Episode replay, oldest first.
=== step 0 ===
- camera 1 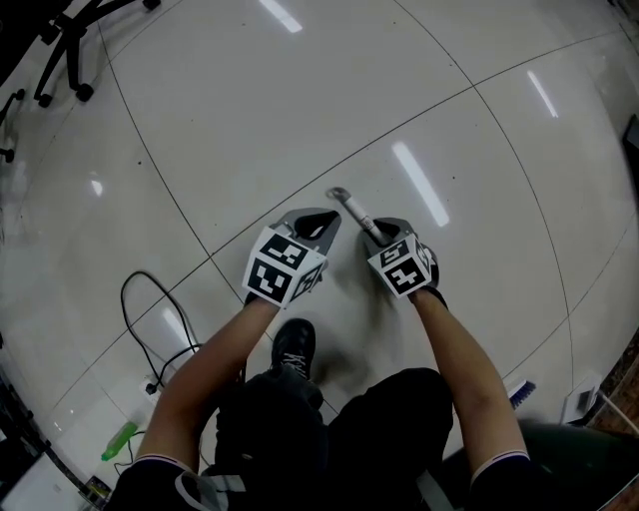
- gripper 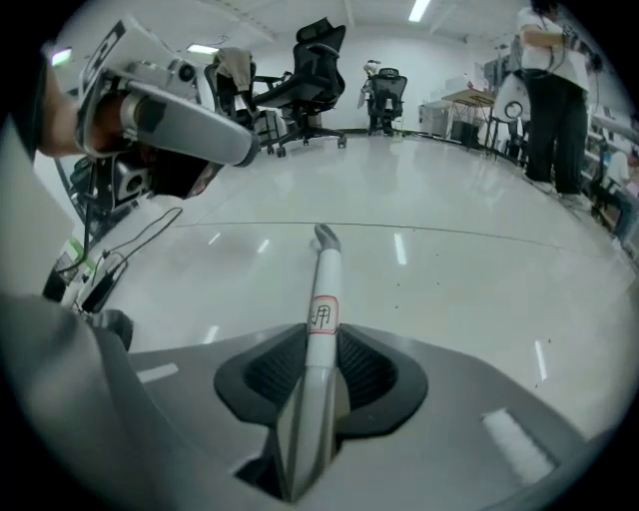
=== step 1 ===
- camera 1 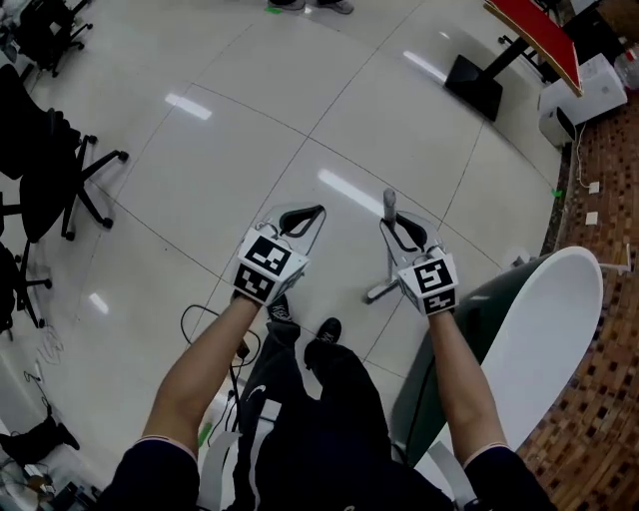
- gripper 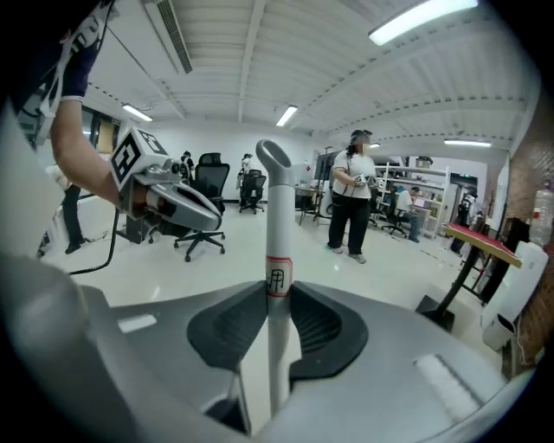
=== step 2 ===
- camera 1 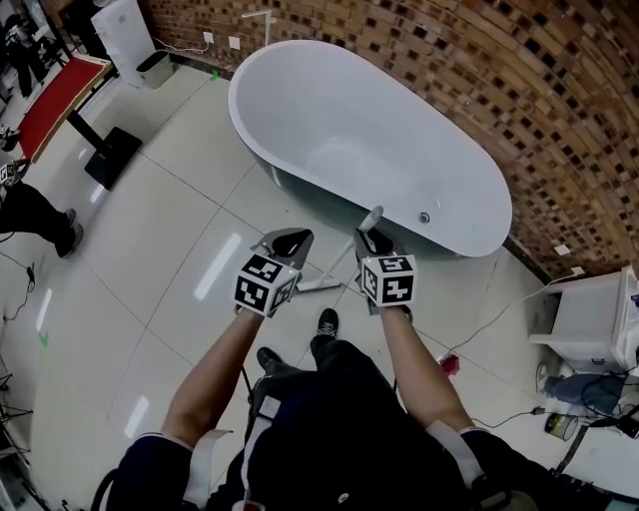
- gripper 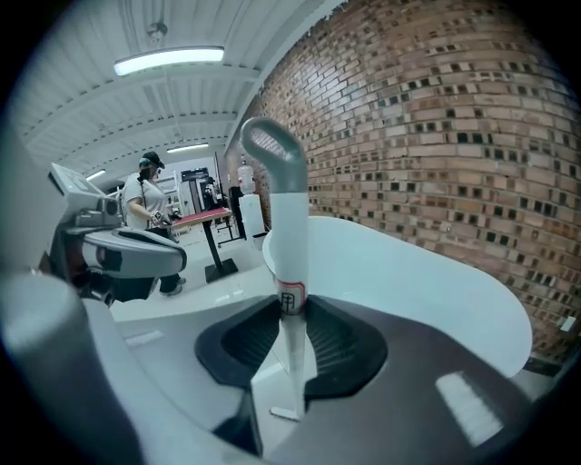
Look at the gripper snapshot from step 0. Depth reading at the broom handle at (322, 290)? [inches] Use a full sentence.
The broom handle at (322, 290) is at a depth of 5.0 in.
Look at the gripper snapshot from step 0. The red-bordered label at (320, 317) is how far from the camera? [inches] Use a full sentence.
The range from the camera to the red-bordered label at (320, 317) is 4.5 in.
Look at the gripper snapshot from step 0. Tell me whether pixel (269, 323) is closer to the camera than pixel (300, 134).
Yes.
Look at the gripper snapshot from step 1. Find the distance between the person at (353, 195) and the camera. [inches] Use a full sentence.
The person at (353, 195) appears at a camera distance of 53.6 in.
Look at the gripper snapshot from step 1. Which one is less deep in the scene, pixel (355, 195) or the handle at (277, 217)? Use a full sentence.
For pixel (355, 195) versus the handle at (277, 217), closer to the camera is the handle at (277, 217).
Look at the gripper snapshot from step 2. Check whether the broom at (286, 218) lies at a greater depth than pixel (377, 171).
No.
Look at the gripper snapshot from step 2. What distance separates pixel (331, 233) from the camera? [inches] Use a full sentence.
The picture puts pixel (331, 233) at a depth of 35.9 in.
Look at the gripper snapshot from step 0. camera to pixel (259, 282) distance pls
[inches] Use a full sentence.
Pixel (259, 282) lies at roughly 6.2 in from the camera.
